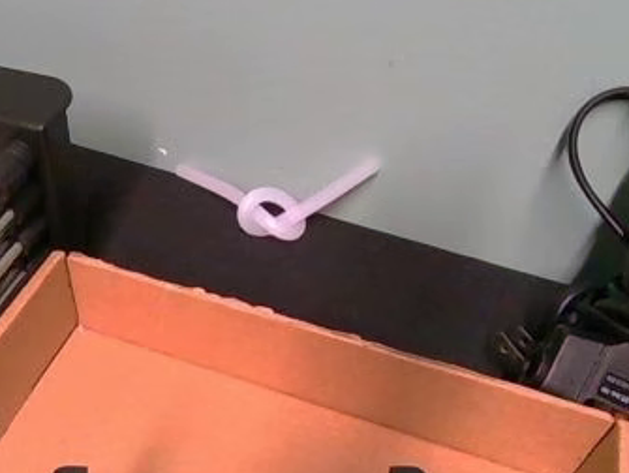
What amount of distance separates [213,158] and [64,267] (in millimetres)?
111

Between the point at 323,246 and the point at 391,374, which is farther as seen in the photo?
the point at 323,246

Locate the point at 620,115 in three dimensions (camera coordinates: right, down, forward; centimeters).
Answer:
(10.5, -4.2, 27.5)

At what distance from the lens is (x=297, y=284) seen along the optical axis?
320mm

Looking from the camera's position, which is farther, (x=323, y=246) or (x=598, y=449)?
(x=323, y=246)

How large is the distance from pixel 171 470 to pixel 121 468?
0.058 ft

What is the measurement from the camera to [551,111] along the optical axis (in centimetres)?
28.3

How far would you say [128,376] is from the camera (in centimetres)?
27.4

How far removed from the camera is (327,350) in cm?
25.4

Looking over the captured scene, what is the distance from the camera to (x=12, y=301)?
10.25 inches

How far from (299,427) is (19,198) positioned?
5.08 inches

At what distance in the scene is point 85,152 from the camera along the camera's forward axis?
0.380 meters

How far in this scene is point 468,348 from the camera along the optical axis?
0.302 meters

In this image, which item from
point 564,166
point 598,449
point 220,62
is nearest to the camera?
point 598,449

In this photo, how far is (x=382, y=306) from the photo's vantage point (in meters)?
0.314

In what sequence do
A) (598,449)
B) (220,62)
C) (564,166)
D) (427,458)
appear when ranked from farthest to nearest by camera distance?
1. (220,62)
2. (564,166)
3. (427,458)
4. (598,449)

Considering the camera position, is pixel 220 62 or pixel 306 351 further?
pixel 220 62

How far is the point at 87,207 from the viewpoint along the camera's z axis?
0.348 m

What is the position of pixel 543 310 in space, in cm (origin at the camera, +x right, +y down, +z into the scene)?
(9.4, 3.1, 32.0)

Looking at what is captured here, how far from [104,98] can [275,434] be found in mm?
190

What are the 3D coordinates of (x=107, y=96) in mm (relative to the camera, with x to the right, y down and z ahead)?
(-101, -69, 355)

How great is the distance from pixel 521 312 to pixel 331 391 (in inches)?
3.82

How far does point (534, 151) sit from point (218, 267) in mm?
136
